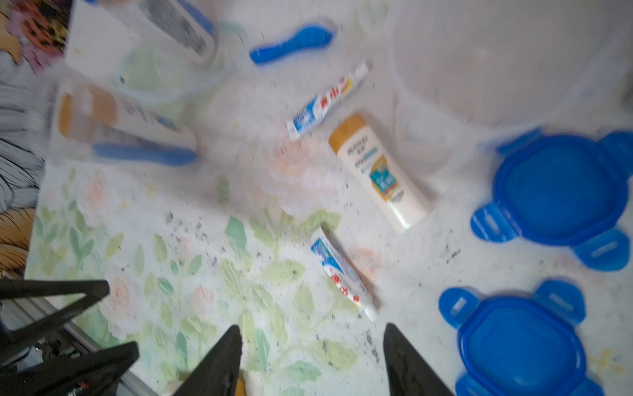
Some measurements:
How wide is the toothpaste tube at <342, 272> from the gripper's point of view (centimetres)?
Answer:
Approximately 2.5 cm.
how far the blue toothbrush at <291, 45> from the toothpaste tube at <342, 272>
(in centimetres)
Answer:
Approximately 25.2 cm.
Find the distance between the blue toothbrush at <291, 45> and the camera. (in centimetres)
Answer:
Approximately 26.3 cm.
